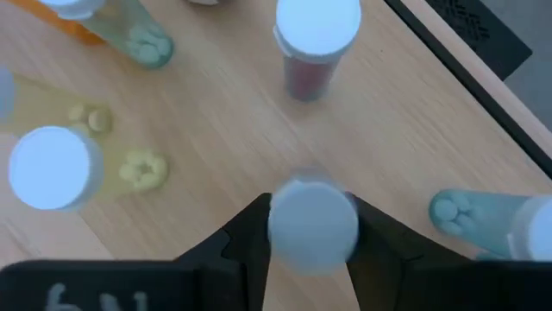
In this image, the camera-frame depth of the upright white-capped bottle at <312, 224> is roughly 3.2 inches.
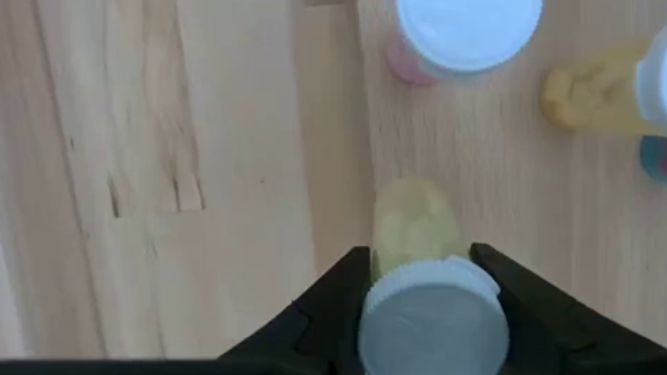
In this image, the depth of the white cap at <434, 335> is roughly 3.0 inches.
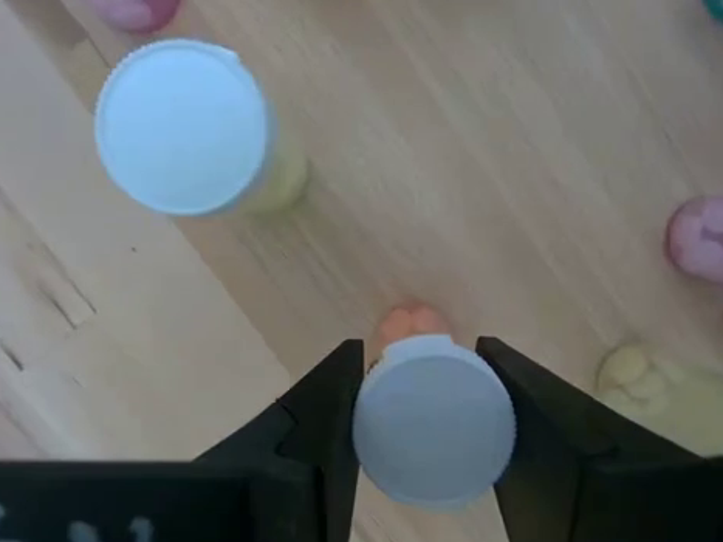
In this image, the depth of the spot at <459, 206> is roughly 5.4 inches.
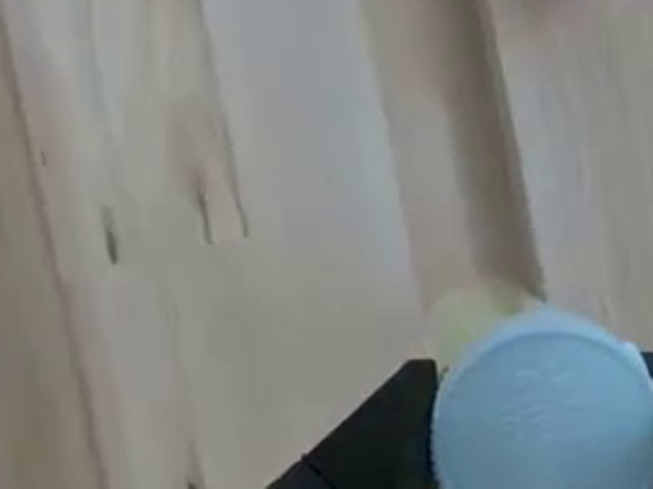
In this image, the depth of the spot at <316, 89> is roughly 9.0 inches.
